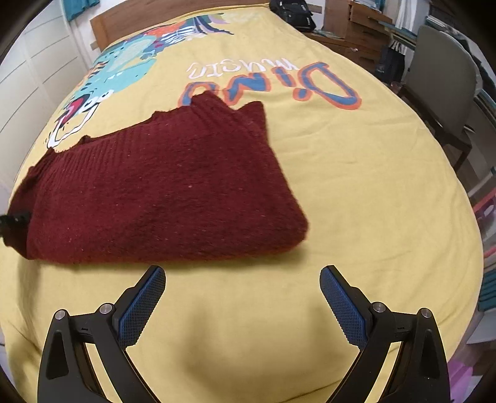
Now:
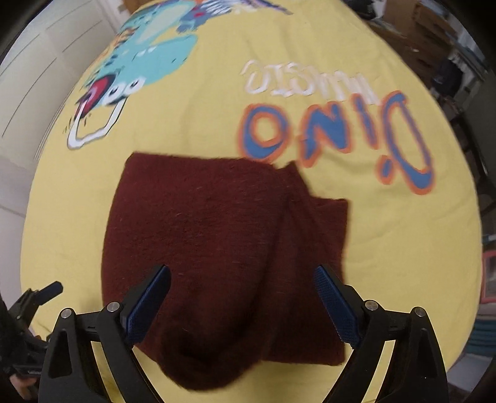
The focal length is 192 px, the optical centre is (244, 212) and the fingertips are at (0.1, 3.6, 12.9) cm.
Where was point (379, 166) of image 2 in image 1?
[295, 92]
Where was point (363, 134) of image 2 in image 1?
[281, 81]
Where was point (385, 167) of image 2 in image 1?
[300, 92]
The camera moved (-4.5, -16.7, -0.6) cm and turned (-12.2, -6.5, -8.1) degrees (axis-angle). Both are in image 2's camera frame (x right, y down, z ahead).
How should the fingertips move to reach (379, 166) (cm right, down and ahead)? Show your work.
Match in image 1: (295, 92)
Lens distortion: too large to triangulate
Depth by eye ≈ 21.4 cm
Right of the camera ≈ 19.0 cm
Down from the camera ≈ -6.5 cm
From the fingertips = (right, down, depth) − fingertips = (19.0, -6.5, 21.4) − (0.1, 3.6, 12.9) = (18.9, -10.1, 8.5) cm
Between the fingers? no
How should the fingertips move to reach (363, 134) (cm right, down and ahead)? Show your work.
Match in image 1: (281, 81)
Lens distortion: too large to triangulate
Depth by eye ≈ 23.5 cm
Right of the camera ≈ 18.4 cm
Down from the camera ≈ -12.0 cm
From the fingertips = (right, down, depth) − fingertips = (18.4, -12.0, 23.5) − (0.1, 3.6, 12.9) = (18.3, -15.6, 10.6) cm
Between the fingers? no
